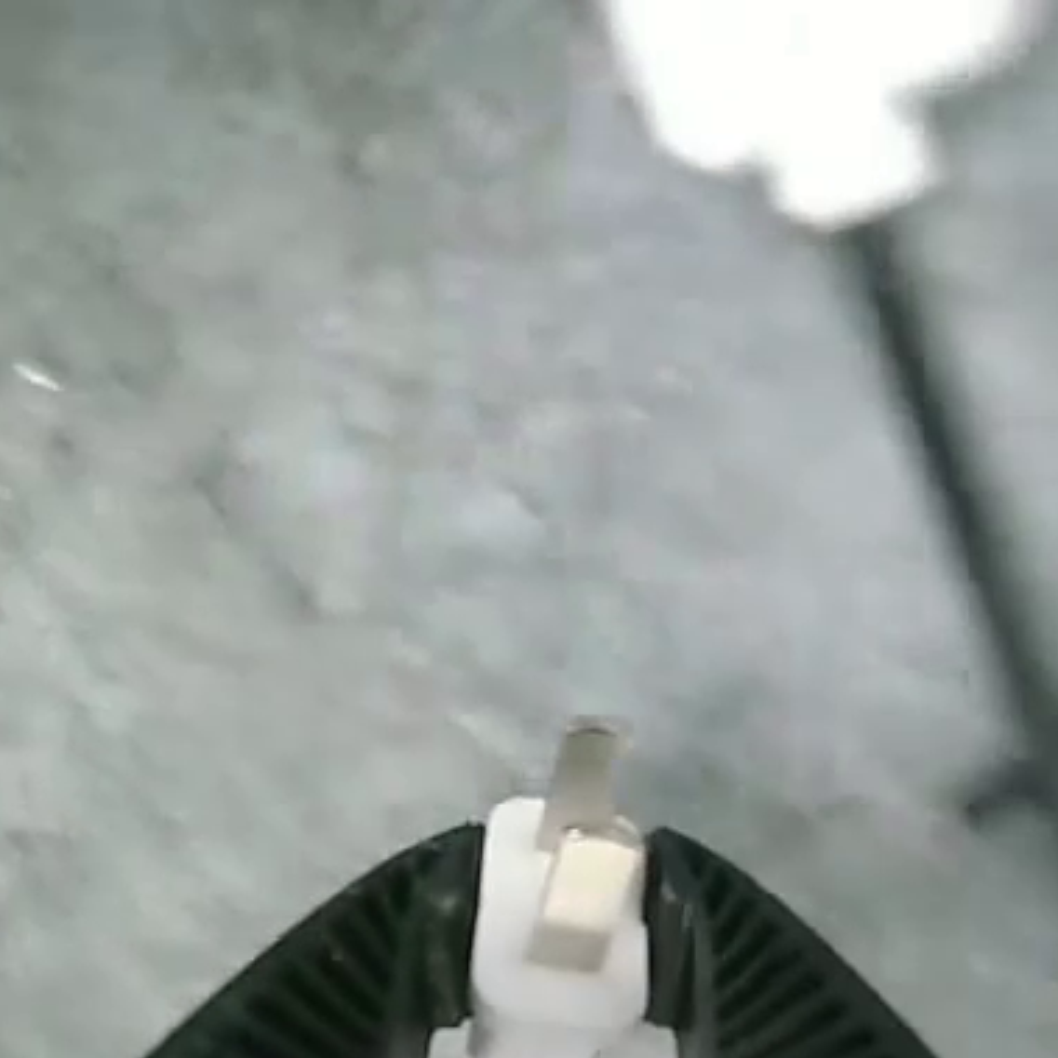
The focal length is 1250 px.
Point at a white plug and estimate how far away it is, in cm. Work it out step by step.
Location: (559, 964)
Edge pixels: (475, 943), (645, 961)
Span in pixels = √((645 - 475)² + (961 - 943)²) = 171 px
Physical span ≈ 1.6 cm
Distance from the camera = focal length · physical span / span in pixels = 1250 · 1.6 / 171 = 11.7 cm
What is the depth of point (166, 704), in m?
0.139
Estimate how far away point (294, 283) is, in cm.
12.0
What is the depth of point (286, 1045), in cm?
9.4
